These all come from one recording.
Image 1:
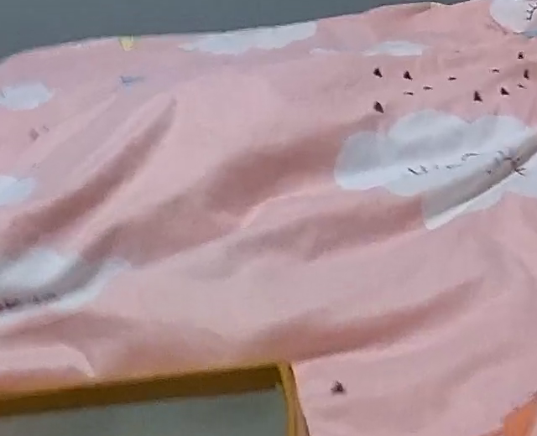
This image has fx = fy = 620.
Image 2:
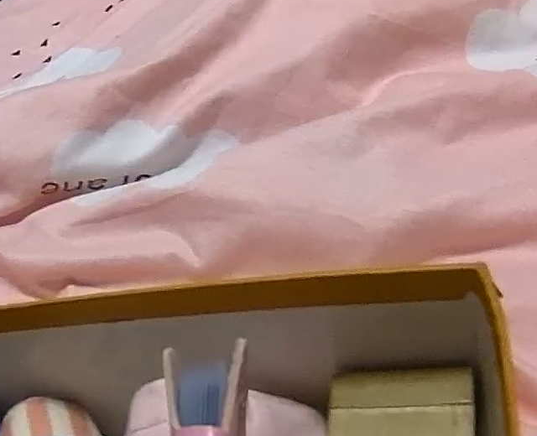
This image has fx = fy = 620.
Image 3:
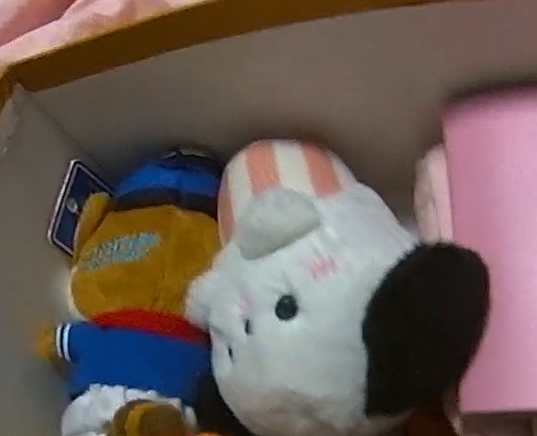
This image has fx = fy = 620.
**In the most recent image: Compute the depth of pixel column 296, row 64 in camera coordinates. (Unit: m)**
0.209

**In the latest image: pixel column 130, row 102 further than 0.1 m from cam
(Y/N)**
Y

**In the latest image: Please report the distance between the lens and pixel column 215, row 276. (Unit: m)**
0.202

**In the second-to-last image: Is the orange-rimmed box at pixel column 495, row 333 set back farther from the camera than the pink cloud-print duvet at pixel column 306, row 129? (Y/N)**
N

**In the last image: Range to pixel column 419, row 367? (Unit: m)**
0.159

